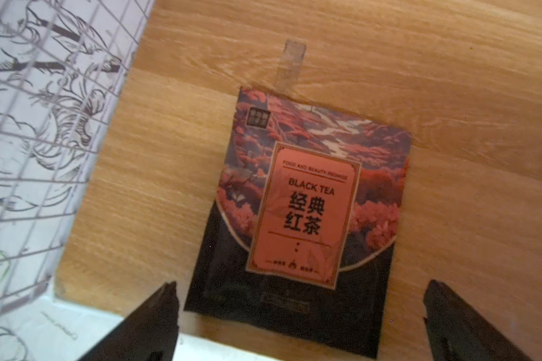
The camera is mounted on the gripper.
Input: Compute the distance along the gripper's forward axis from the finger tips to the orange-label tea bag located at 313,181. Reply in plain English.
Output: Only counting the approach direction, the orange-label tea bag located at 313,181 is forward of the fingertip plane by 3.2 centimetres.
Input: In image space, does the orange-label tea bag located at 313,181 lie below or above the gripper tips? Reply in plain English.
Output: In the image, the orange-label tea bag located at 313,181 is above the gripper tips.
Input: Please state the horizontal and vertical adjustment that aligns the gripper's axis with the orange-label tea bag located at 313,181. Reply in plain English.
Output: In gripper coordinates, pointing the fingers straight at the orange-label tea bag located at 313,181 calls for a shift of 0.3 centimetres to the right and 2.7 centimetres up.
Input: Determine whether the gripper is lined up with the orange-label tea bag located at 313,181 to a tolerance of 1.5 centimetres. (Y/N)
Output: N.
